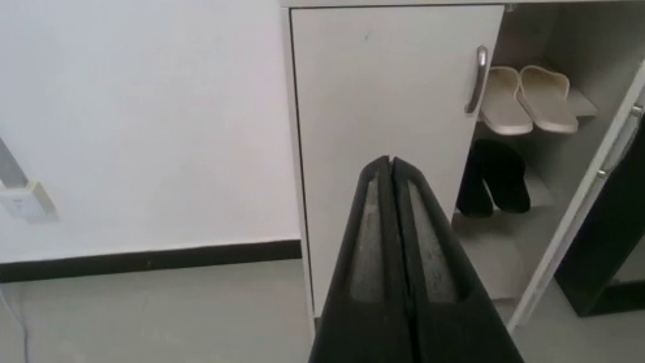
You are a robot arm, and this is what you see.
- estimated 3D distance, the spot at 99,310 to the spot at 281,249: 44.9cm
- the spot at 37,337 depth estimate: 101.1cm
- farther from lens, the spot at 457,11 or the spot at 99,310: the spot at 99,310
- real distance the spot at 308,91 to the spot at 589,309: 87.0cm
- the spot at 330,216 camera distance: 64.7cm
